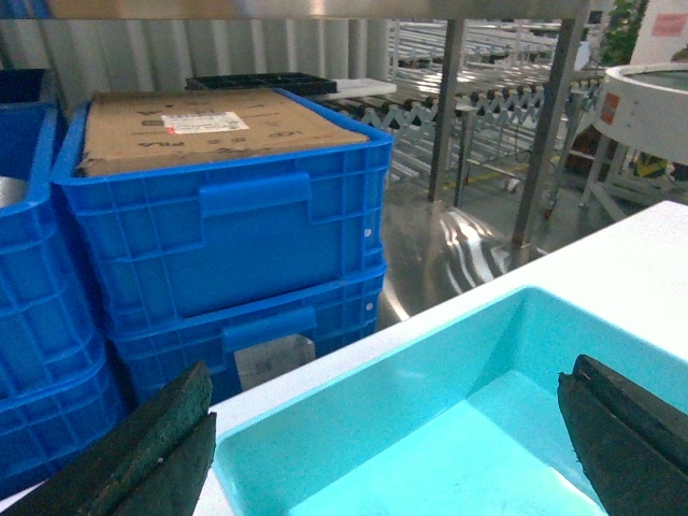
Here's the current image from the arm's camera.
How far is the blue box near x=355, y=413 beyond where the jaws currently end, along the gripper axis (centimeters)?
15.0
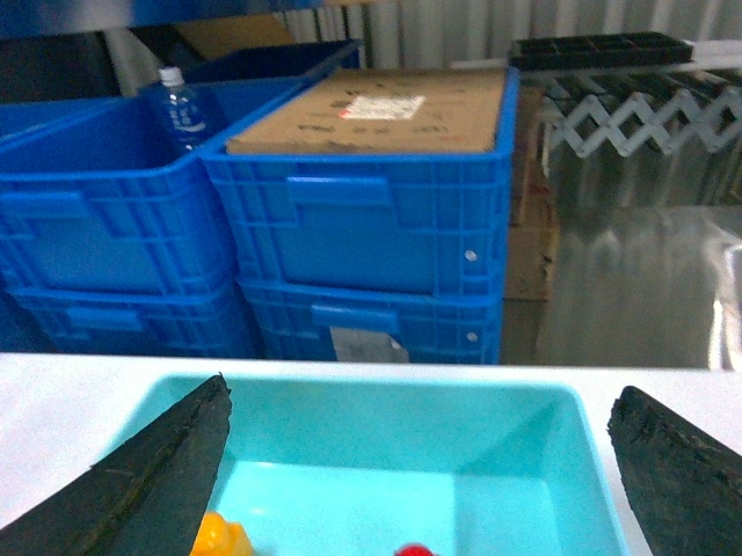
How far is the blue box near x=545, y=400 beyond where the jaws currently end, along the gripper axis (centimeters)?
17.0
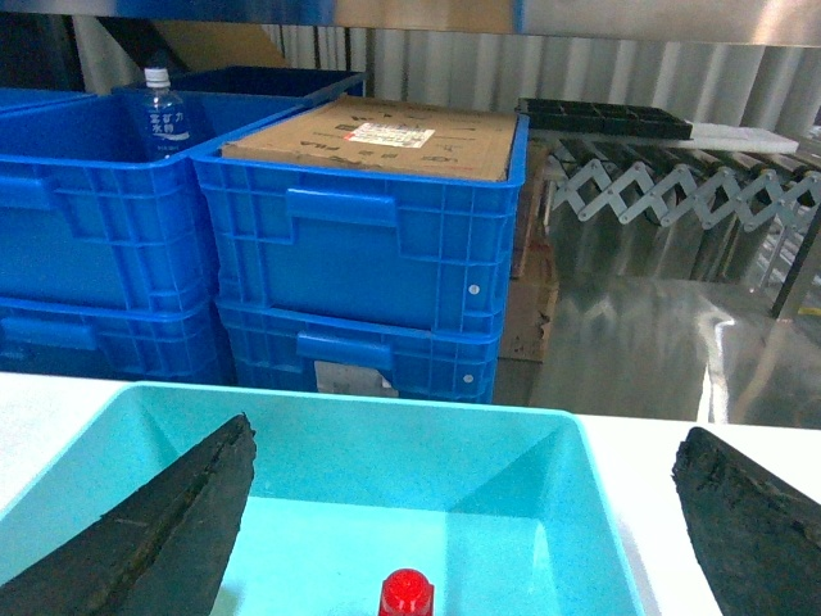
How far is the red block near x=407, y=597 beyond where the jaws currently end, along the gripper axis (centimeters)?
9.5
